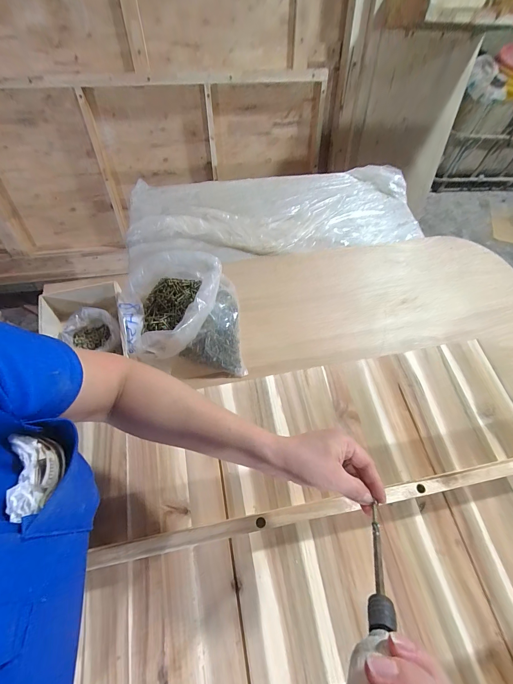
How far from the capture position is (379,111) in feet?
3.79

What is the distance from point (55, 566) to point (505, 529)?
0.60 meters

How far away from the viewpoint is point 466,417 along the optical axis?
1.721 feet

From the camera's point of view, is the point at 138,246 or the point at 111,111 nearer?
the point at 138,246

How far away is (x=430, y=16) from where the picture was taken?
2.727ft

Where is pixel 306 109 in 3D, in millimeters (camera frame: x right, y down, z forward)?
(200, -932, 1182)

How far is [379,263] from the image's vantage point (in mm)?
695

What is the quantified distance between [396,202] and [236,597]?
1002 millimetres

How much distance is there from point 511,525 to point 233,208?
2.823 ft

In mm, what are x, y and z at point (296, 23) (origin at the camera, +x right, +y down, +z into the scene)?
(142, -1134, 1054)

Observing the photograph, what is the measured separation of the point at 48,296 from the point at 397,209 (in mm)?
910

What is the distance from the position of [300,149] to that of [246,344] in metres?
1.09

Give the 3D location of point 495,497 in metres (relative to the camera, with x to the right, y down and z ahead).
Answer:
(0.386, 0.251, 0.478)

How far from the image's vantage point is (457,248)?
736 millimetres

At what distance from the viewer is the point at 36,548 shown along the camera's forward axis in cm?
19.8

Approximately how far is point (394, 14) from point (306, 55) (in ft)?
0.99

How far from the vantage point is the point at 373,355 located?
1.925ft

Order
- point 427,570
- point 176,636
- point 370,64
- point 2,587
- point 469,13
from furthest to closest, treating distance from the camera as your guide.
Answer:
1. point 370,64
2. point 469,13
3. point 427,570
4. point 176,636
5. point 2,587

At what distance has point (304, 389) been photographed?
536mm

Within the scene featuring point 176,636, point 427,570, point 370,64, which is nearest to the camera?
point 176,636

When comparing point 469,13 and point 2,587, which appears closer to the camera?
point 2,587

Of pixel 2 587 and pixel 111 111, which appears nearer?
pixel 2 587

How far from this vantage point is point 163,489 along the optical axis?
45.2cm
